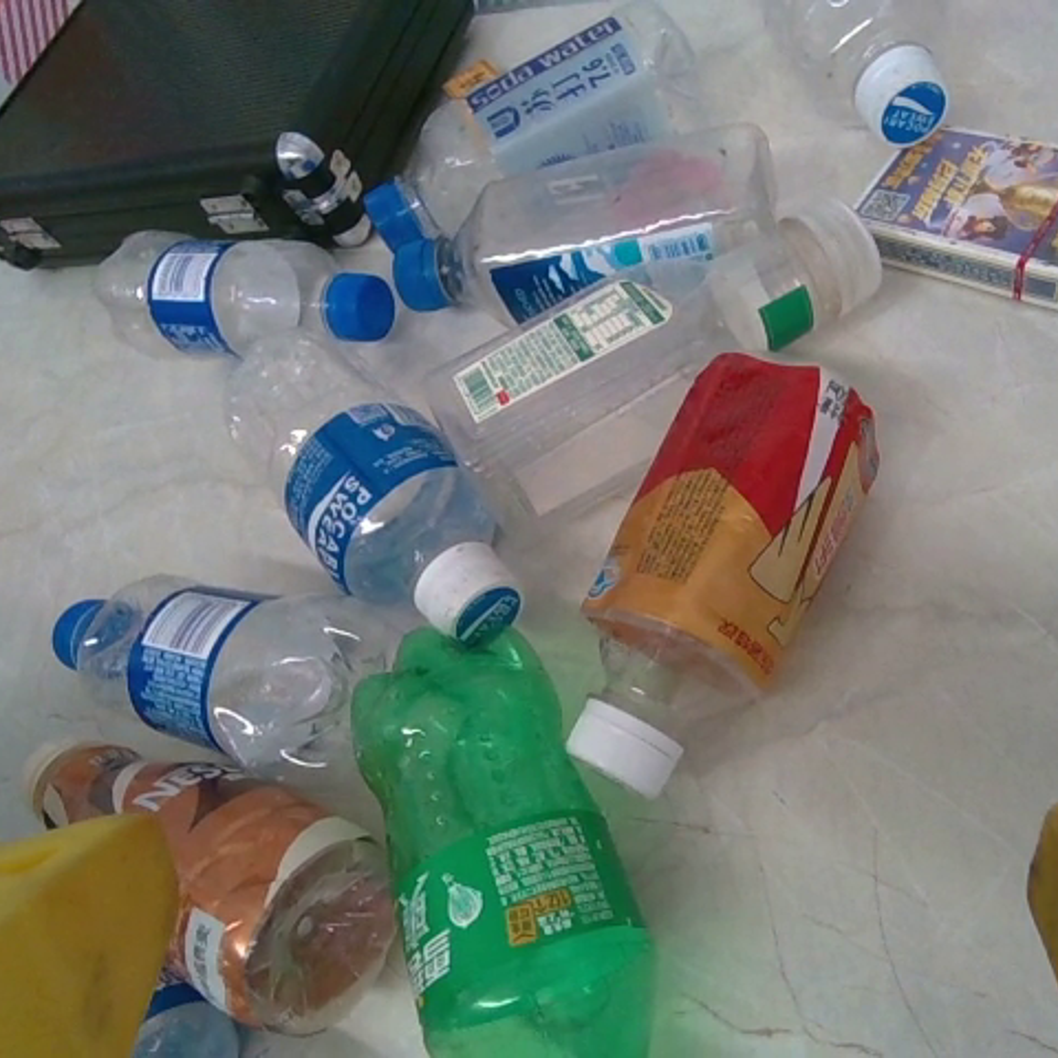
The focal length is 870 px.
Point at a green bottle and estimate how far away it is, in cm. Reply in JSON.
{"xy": [499, 882], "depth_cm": 20.7}
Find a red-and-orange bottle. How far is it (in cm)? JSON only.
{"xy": [741, 541], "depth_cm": 23.6}
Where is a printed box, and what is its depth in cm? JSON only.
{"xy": [1006, 210], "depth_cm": 30.9}
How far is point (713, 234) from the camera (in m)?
0.314
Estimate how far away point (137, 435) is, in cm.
44.4
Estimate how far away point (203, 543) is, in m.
0.388
